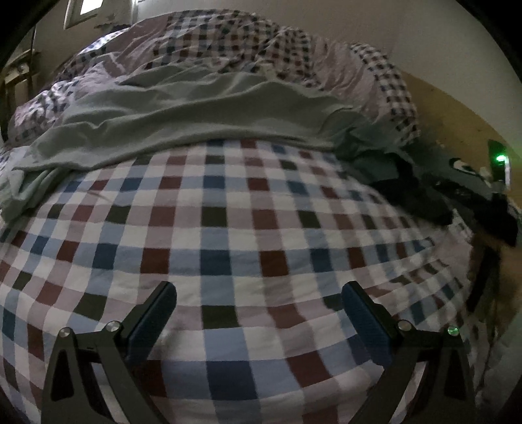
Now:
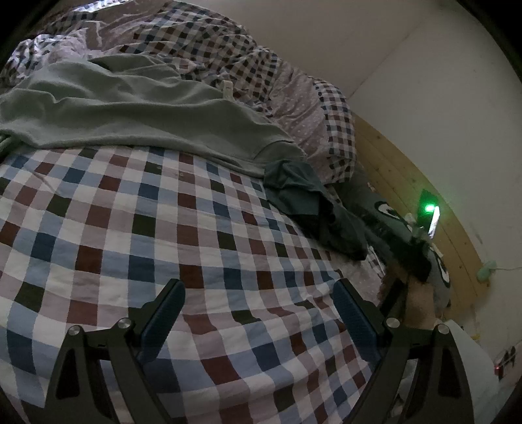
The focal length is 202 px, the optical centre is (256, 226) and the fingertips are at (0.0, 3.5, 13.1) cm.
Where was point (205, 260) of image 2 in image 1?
[287, 243]
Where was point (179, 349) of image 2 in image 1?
[261, 347]
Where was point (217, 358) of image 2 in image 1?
[305, 354]
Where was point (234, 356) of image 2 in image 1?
[325, 350]
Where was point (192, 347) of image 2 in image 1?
[277, 343]
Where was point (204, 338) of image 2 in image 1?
[291, 331]
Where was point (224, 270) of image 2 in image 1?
[311, 251]
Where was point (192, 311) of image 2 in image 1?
[276, 302]
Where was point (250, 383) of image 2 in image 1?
[342, 381]
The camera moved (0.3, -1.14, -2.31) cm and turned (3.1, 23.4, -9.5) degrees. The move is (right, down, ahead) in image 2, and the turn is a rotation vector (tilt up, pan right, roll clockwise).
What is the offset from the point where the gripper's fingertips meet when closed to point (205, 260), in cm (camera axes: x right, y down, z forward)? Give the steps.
Match in image 1: (287, 243)
Lens distortion: small
Without the rotation = (287, 243) rotated by (-3.1, -23.4, 9.5) degrees = (199, 253)
Shift in y = 253 - 260 = -7 px, too small to triangulate
Depth by eye ≈ 20.6 cm
Right of the camera ≈ -5.4 cm
Down from the camera ≈ 3.5 cm
From the fingertips = (right, down, depth) - fingertips = (-5.4, 3.5, 20.6) - (0.0, 3.5, 13.1) = (-5.4, 0.0, 7.5) cm
Would closing now pinch that exact spot? no
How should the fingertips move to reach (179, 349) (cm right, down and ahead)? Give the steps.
Match in image 1: (261, 347)
Lens distortion: too large to triangulate
Depth by eye ≈ 11.9 cm
Right of the camera ≈ -5.6 cm
Down from the camera ≈ 8.9 cm
From the fingertips = (right, down, depth) - fingertips = (-5.6, 8.9, 11.9) - (0.0, 3.5, 13.1) = (-5.6, 5.4, -1.2) cm
Would closing now pinch that exact spot? no
